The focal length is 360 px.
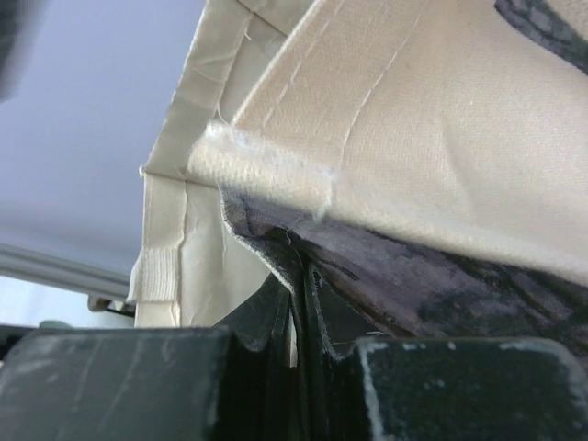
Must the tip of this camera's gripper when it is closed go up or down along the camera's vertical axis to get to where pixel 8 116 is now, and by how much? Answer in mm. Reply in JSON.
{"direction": "up", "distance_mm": 140}

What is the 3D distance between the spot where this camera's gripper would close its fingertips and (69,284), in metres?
0.51

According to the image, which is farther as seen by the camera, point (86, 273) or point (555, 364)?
point (86, 273)

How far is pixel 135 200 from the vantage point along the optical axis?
1.622ft

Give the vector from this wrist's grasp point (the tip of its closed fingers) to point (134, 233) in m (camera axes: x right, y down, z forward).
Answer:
(-0.244, -0.007, 0.379)

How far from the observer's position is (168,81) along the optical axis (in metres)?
0.41

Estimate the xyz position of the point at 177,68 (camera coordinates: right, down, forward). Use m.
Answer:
(-0.138, -0.177, 0.401)

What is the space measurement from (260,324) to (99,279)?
55.5cm

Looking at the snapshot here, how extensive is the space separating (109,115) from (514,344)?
1.565 feet

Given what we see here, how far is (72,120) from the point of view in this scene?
0.41 metres

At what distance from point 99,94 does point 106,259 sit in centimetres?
25.6

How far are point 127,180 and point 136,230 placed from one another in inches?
3.34

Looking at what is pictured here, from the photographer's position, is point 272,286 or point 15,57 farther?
point 15,57

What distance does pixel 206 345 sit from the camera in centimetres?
3.3

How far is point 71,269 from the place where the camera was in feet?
1.72

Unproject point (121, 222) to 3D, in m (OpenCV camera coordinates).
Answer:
(-0.256, -0.005, 0.512)

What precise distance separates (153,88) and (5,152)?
194 mm

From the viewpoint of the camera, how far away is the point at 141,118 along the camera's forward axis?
16.85 inches

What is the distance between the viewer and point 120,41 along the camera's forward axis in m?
0.37

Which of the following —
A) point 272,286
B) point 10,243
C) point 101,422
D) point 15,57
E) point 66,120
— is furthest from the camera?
point 10,243

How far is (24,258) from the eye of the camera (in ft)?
1.62

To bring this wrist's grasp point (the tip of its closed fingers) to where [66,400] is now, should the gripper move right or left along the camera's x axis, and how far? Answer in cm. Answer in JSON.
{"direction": "left", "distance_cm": 1.9}

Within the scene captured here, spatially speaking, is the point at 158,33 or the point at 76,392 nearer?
the point at 76,392

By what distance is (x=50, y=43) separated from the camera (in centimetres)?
36.1

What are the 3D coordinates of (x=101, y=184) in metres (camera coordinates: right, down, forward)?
(-0.262, -0.055, 0.470)

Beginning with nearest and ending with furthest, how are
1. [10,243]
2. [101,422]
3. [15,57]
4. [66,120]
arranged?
1. [101,422]
2. [15,57]
3. [66,120]
4. [10,243]

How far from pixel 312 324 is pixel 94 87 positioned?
16.76 inches
